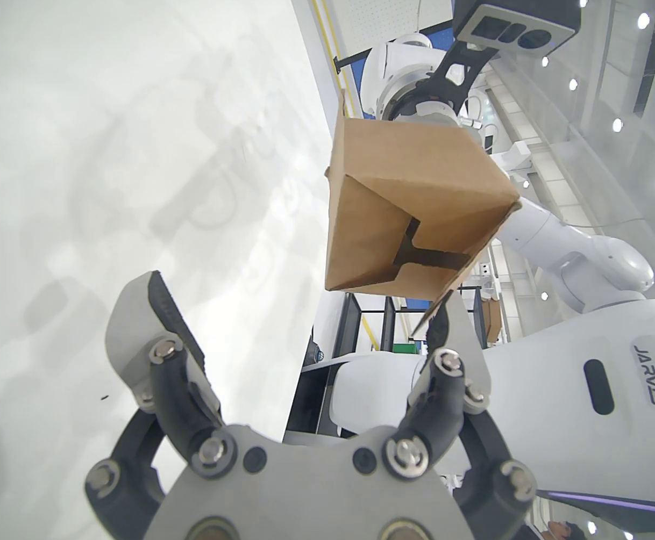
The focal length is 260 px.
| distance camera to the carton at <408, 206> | 12 centimeters |
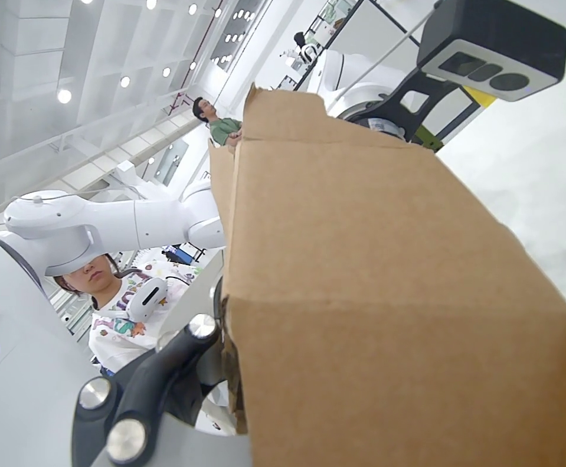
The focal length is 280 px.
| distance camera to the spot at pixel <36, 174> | 433 centimeters |
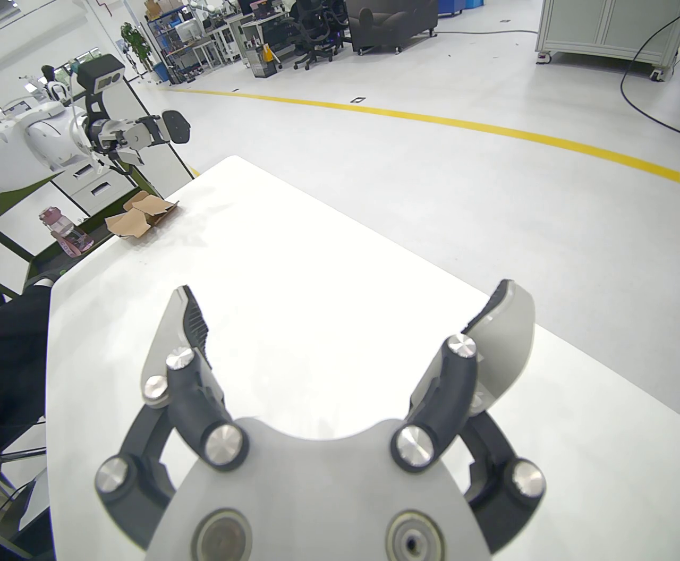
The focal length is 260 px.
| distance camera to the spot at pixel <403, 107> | 202 centimeters |
